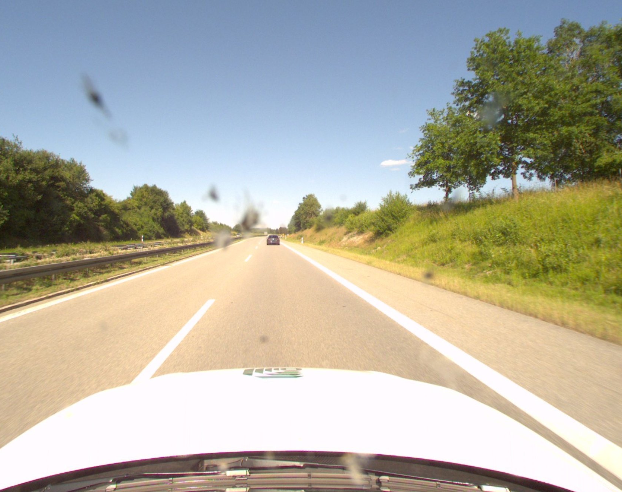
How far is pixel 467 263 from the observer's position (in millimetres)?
17337

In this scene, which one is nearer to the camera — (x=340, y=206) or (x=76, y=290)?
(x=76, y=290)

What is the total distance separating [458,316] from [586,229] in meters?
9.65

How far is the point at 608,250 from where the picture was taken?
470 inches

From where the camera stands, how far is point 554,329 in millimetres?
5940

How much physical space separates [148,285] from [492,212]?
1746 centimetres

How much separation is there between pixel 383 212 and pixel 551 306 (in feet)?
88.3

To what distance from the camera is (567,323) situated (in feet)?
20.6

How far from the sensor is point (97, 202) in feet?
145

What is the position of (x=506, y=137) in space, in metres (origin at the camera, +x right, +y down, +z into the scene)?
(11.29, -6.34, 22.66)

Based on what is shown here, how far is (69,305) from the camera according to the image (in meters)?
7.48

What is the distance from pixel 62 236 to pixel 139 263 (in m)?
28.4

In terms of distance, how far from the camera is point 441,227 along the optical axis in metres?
25.2

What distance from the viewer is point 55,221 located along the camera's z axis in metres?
34.2

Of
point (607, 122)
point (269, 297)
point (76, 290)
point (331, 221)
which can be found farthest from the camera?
point (331, 221)

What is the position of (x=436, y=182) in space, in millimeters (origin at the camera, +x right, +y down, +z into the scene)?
(11632, -6033, 36032)

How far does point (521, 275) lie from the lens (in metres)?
13.5

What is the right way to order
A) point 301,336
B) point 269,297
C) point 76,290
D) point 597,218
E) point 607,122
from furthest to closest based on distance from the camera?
1. point 607,122
2. point 597,218
3. point 76,290
4. point 269,297
5. point 301,336

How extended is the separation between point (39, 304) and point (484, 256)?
54.1ft

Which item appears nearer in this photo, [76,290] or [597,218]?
[76,290]

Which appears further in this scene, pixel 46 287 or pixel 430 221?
pixel 430 221

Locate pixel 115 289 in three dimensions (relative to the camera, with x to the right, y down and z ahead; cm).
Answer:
(-563, 123, 972)

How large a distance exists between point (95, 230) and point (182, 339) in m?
47.7
